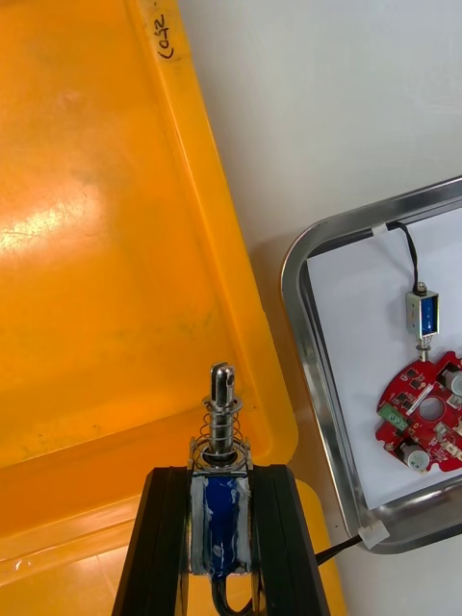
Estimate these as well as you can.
Tell me how far it is between the point at [280, 124] and the point at [44, 536]. Use m. No need to be exact. Reply in plain English.
=> The distance from the point at [280, 124] to the point at [44, 536] is 0.28 m.
Tell me how far it is between the point at [354, 150] and the point at [345, 251]. Use m. No need to be exact. Reply in plain English.
=> The distance from the point at [354, 150] to the point at [345, 251] is 0.06 m.
Tell me how far it is between the point at [379, 31] and the point at [215, 325]. Use m. No need to be exact. Reply in plain English.
=> The distance from the point at [379, 31] to the point at [215, 325] is 0.21 m.
Camera-to-point at [379, 31] range (m)? No need to be exact. Reply in plain English.
=> The point at [379, 31] appears at a camera distance of 0.23 m.
From this vantage point, how far off is the point at [215, 325] (m)? No need to be exact. Reply in plain English.
=> Looking through the camera, the point at [215, 325] is about 0.26 m away.
